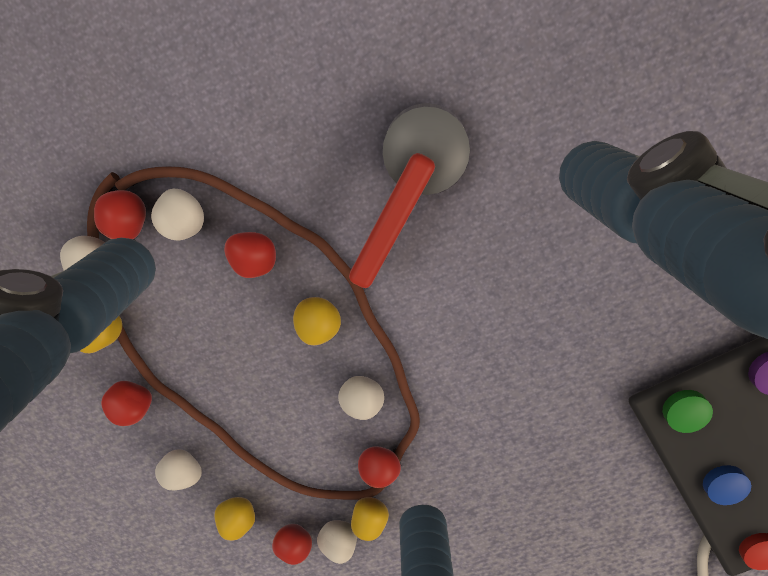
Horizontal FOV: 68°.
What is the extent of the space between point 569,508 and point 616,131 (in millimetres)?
254

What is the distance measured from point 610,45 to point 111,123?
26.3cm

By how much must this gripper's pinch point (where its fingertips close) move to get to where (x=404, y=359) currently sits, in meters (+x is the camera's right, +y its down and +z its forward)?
(0.014, 0.031, 0.191)

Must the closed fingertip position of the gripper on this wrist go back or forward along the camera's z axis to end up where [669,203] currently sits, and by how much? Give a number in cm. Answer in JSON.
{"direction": "back", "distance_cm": 7.1}

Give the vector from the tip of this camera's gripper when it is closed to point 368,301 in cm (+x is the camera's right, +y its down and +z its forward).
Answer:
(-0.8, -0.6, 17.7)

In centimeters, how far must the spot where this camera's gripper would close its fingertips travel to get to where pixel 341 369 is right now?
20.2

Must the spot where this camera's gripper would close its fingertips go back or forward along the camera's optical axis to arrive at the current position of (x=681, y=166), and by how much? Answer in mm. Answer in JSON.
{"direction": "back", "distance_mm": 67}

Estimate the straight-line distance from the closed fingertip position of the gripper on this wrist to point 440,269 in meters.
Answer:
0.172

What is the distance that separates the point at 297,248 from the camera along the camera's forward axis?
0.333 metres

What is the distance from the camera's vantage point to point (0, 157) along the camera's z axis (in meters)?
0.322

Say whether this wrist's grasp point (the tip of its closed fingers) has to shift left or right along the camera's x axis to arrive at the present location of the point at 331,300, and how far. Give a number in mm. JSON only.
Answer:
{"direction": "left", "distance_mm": 30}

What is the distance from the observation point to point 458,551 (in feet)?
1.373

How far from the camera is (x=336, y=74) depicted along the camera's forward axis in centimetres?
29.4

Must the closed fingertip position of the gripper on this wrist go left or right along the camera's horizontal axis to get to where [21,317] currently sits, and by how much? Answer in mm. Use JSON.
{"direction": "left", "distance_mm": 67}

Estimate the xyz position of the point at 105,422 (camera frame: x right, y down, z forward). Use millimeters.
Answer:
(-190, 92, 391)

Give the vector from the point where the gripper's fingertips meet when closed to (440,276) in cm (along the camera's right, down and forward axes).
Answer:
(3.5, -2.0, 16.8)

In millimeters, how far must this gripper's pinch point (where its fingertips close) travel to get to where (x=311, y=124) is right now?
175

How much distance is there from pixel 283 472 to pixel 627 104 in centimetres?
31.4

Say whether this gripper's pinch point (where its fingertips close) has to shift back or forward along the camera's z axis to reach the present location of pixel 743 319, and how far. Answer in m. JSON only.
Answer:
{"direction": "back", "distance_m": 0.090}

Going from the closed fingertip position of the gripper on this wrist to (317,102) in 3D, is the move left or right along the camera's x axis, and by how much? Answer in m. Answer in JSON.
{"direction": "left", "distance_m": 0.033}
